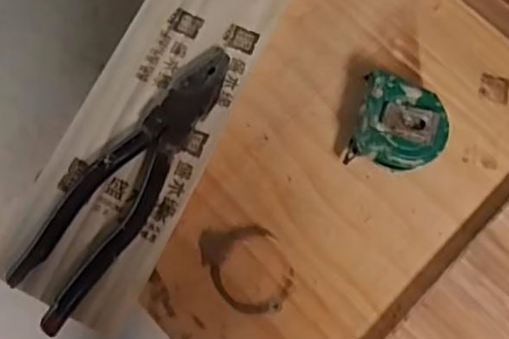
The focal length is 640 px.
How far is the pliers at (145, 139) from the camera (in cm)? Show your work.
Opposite edges: (220, 92), (40, 322)
True span parallel to the image plane ≈ 18.3 cm
Span in the image = √((220 - 40)² + (322 - 92)²) = 292 px
Distance from the camera = focal length · true span / span in the image = 640 · 18.3 / 292 = 40.1 cm
